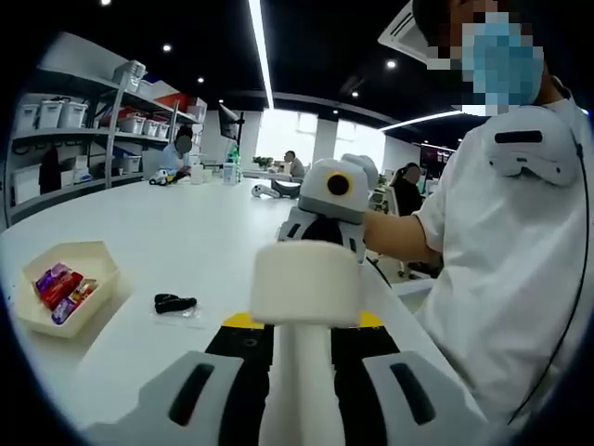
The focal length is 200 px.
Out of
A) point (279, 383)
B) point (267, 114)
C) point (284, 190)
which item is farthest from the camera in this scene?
point (267, 114)

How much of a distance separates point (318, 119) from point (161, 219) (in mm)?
5866

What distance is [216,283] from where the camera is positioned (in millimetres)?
229

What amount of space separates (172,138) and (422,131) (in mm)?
6322

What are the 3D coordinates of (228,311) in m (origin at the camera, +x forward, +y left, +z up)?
(0.186, 0.078, -0.096)

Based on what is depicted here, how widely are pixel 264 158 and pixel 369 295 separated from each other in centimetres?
386.5

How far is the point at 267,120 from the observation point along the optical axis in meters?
5.146

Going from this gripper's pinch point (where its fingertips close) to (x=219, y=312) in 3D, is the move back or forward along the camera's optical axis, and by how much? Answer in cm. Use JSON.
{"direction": "forward", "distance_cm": 5.6}

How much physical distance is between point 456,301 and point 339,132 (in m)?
6.065

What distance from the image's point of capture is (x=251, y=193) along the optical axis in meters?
0.928

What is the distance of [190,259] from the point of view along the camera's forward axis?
26.9cm

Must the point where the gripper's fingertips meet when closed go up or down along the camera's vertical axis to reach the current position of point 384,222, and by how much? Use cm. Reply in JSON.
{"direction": "up", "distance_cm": 5.1}

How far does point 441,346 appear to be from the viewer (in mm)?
150

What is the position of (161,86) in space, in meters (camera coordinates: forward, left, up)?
(2.364, 2.702, 2.636)

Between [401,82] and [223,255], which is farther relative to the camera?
[401,82]

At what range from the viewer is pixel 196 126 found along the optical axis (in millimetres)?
3697

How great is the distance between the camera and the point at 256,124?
199.49 inches

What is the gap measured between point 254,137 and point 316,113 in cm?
196.9

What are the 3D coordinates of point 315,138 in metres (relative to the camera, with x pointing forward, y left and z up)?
(5.417, -0.410, 2.475)

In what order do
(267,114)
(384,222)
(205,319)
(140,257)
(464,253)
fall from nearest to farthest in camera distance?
(205,319) < (464,253) < (140,257) < (384,222) < (267,114)

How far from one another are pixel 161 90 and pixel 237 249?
165.84 inches

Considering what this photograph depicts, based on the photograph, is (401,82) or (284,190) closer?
(284,190)

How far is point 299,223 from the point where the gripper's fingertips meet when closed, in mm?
141

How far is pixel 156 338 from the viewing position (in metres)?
0.119

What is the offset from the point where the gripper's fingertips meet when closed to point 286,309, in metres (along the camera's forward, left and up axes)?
(-0.045, 0.004, 0.013)

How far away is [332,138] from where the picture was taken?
548.8 cm

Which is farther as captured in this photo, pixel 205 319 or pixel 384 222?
pixel 384 222
